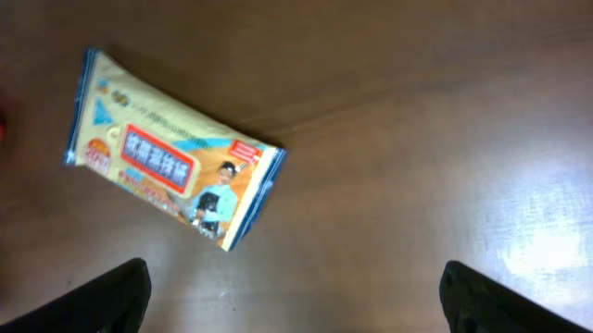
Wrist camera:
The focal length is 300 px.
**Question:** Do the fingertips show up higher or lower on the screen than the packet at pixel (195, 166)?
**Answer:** lower

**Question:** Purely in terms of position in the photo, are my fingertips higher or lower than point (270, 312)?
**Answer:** higher

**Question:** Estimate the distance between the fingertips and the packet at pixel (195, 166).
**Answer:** 235 millimeters

